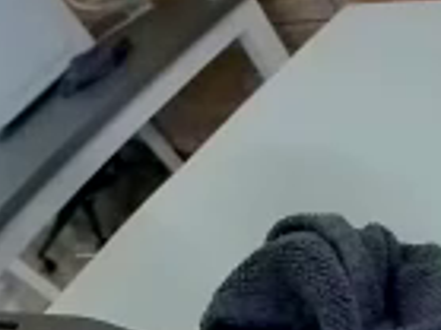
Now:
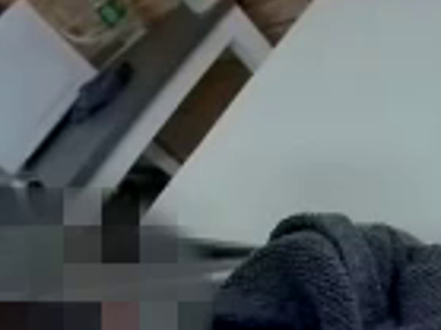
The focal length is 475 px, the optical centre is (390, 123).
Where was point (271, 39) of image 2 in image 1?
[287, 39]
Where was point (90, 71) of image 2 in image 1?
[86, 41]
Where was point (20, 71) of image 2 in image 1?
[9, 30]
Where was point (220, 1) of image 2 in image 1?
out of view
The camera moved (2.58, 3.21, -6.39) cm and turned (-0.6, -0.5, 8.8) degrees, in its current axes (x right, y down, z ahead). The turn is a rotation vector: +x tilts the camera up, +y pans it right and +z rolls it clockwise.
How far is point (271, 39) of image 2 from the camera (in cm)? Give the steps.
Same point in image 1: (287, 39)
Lens distortion: small
With the camera's turn undone = (287, 39) rotated by (0.6, 0.5, -8.8) degrees = (279, 50)
Parallax in y = 50 - 39 = 11 px
Pixels from centre = 50 - 123 = -73 px
Depth = (focal length * move down - pixels from centre * move ahead) / parallax = (475 * 3.21 - (-73) * (-6.39)) / 11 = (1524.75 - 466.47) / 11 = 1058.28 / 11 = 96.2 cm
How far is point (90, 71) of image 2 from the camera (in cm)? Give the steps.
Same point in image 1: (86, 41)
Lens distortion: too large to triangulate
Estimated depth ≈ 92.7 cm
